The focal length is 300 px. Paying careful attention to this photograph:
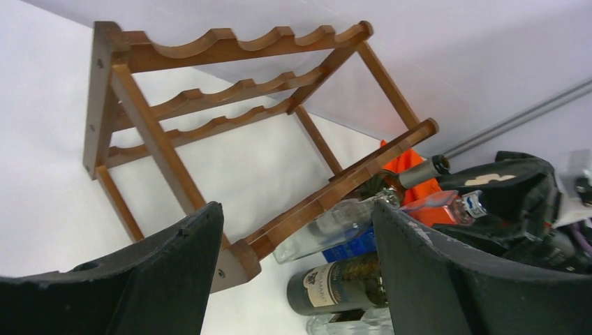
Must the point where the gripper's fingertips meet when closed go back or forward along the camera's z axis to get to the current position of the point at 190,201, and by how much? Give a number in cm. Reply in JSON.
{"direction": "forward", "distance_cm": 8.8}

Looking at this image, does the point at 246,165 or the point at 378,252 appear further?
the point at 246,165

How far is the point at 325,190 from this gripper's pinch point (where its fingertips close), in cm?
18.6

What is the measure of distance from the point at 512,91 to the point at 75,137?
0.933m

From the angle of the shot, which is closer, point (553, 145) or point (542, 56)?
point (542, 56)

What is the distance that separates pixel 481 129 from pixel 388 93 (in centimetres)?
54.0

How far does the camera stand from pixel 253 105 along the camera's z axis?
2.142 feet

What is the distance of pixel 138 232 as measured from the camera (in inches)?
15.48

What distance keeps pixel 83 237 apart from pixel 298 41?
389 millimetres

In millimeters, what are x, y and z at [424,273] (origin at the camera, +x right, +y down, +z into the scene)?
(36, 31, 88)

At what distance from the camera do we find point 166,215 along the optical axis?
1.510 ft

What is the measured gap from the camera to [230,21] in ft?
1.765

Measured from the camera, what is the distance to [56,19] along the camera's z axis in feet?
1.604

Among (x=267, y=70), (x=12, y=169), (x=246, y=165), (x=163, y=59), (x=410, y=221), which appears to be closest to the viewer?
(x=410, y=221)

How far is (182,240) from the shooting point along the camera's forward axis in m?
0.096

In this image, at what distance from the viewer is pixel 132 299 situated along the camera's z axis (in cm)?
6.7

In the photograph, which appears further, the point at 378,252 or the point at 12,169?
the point at 12,169

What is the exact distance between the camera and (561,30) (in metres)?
0.603

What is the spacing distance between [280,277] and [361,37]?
44.0 centimetres

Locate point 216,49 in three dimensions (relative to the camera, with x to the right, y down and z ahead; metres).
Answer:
(-0.089, -0.126, 0.320)

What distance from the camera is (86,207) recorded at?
1.325 ft

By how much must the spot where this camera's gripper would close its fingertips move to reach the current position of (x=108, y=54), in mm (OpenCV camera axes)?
(-151, -109, 88)

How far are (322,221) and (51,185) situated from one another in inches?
14.36

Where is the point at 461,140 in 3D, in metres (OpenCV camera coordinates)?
(0.511, -0.089, 0.958)

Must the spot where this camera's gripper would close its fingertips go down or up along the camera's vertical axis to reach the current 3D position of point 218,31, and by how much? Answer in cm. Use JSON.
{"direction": "up", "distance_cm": 16.0}

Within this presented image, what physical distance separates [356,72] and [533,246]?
1.567 feet

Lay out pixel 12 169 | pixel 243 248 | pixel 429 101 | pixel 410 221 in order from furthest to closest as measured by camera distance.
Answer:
pixel 429 101
pixel 12 169
pixel 243 248
pixel 410 221
